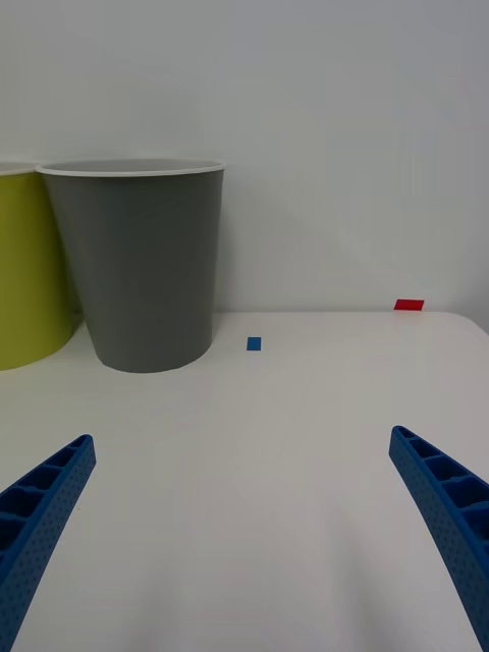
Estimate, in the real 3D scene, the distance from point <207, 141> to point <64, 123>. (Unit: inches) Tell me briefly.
The estimated distance from point <64, 123> to point <207, 141> is 7.3 inches.
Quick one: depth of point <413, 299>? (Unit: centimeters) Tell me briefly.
The camera is separated from point <413, 299> by 62.3 centimeters.
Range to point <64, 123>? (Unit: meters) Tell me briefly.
The range from the camera to point <64, 123> is 0.515 meters.
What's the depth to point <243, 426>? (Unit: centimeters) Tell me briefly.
The camera sees point <243, 426> at a depth of 39.4 centimeters.
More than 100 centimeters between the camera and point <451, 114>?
No.
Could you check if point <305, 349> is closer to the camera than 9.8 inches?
No.
